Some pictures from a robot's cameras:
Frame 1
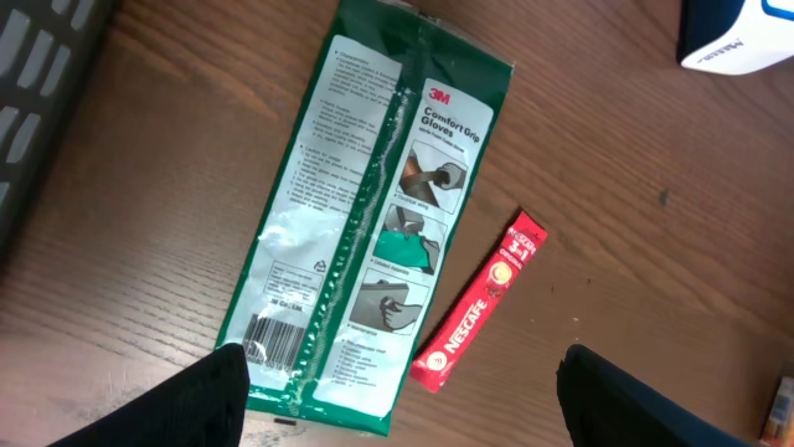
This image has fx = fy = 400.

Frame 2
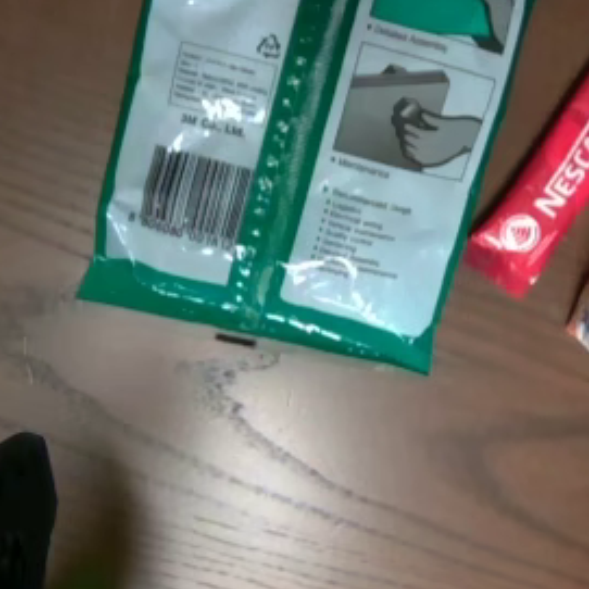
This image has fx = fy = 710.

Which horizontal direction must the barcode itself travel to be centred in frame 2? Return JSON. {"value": "right"}
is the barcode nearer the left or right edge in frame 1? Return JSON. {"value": "left"}
